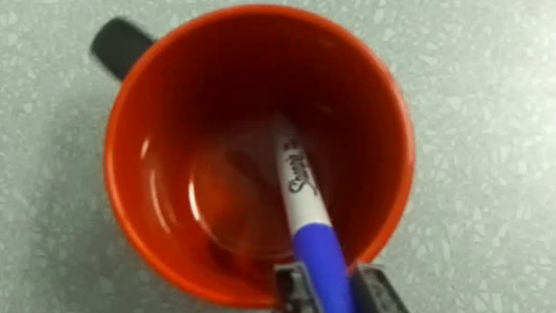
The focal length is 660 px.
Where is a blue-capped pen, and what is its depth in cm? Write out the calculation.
Position in the image: (316, 245)
Edges: (295, 257), (338, 241)
Span in pixels = sqrt((338 - 295)^2 + (257 - 241)^2) = 46 px
Actual span ≈ 1.2 cm
Distance from the camera = focal length * actual span / span in pixels = 660 * 1.2 / 46 = 17.2 cm
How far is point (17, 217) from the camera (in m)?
0.286
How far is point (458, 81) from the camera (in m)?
0.263
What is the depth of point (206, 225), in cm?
25.4
